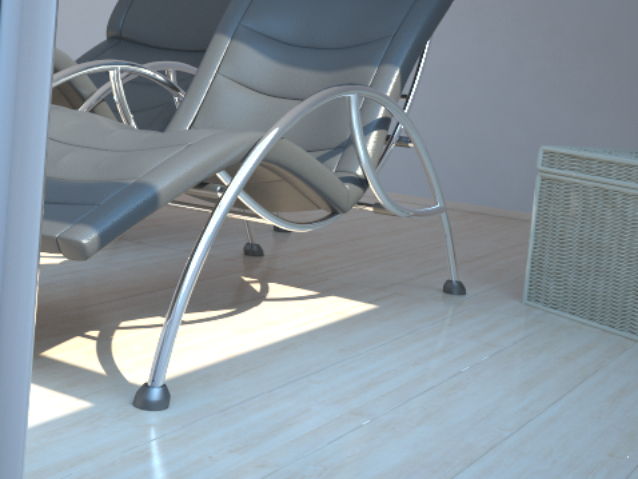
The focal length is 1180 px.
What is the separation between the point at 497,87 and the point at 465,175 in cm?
48

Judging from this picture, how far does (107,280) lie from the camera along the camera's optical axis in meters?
3.57

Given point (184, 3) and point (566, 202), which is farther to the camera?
point (184, 3)

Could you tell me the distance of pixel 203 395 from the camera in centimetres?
252

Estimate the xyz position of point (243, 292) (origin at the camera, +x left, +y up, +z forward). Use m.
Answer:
(0.23, -0.16, 3.60)

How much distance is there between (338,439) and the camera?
7.65ft

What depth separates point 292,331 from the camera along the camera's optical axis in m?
3.17

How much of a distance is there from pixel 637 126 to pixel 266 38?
265 centimetres

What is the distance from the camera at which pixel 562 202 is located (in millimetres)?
3744

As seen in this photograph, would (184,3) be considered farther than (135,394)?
Yes

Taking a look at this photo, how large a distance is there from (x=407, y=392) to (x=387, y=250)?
1991 millimetres

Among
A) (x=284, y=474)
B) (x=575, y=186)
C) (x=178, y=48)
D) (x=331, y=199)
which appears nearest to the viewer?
(x=284, y=474)

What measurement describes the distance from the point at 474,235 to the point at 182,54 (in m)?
1.58

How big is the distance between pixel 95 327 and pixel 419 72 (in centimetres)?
126

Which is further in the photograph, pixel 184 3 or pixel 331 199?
pixel 184 3

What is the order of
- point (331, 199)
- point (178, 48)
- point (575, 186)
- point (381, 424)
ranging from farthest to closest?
point (178, 48), point (575, 186), point (331, 199), point (381, 424)

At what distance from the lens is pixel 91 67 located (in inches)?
128

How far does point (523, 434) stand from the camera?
8.21ft

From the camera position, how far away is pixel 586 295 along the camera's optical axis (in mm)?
3672

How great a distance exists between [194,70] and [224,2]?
26.0 inches

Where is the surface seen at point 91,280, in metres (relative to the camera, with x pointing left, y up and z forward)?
(0.69, -0.13, 3.54)

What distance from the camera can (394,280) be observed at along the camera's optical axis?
4045 millimetres

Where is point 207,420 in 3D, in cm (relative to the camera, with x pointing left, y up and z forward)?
(22, -36, 236)
